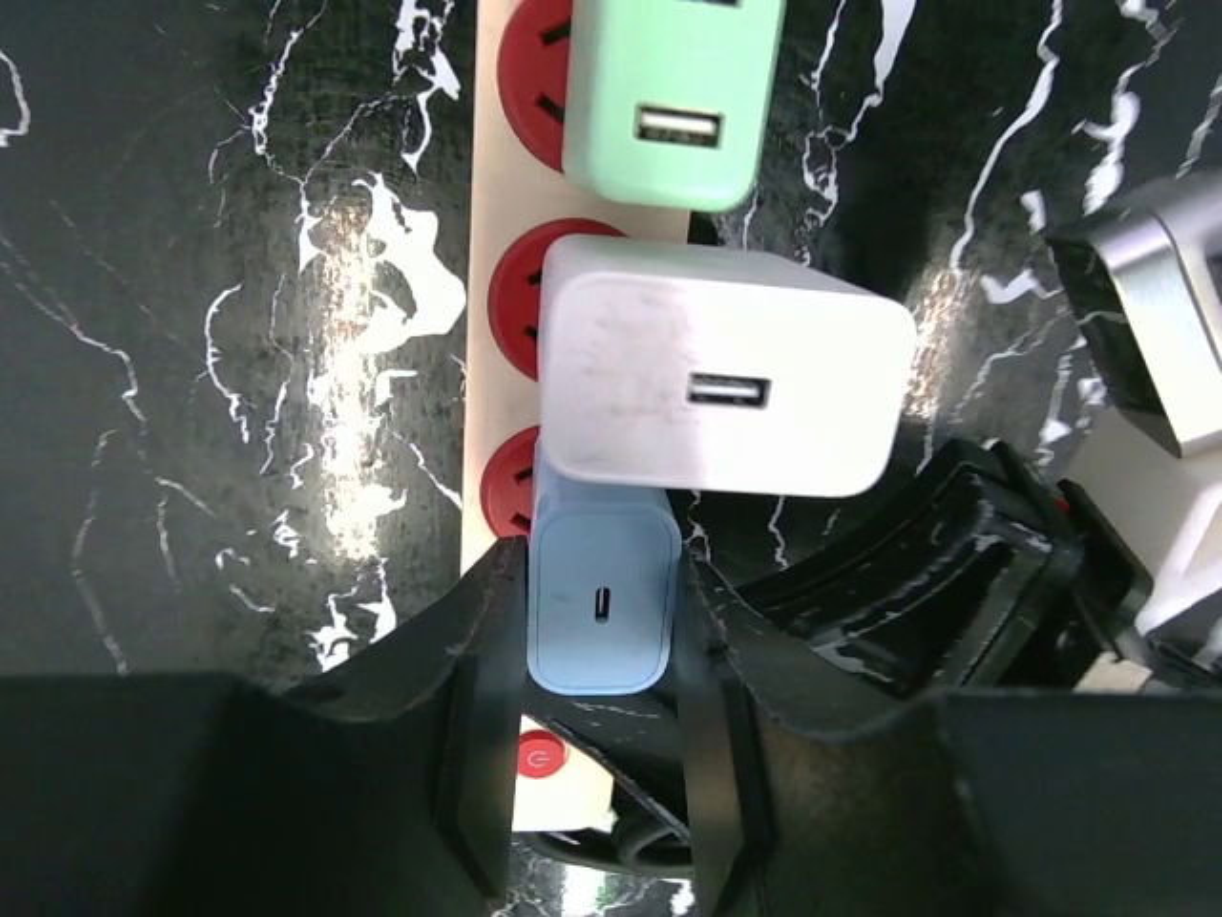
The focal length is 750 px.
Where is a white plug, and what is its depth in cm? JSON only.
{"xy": [701, 367], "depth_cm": 10.5}
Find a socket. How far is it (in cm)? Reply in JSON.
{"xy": [516, 285], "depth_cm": 15.6}
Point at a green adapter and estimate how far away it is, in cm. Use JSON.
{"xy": [669, 75], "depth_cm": 10.3}
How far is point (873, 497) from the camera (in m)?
0.226
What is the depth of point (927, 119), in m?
0.184
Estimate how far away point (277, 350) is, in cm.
18.4
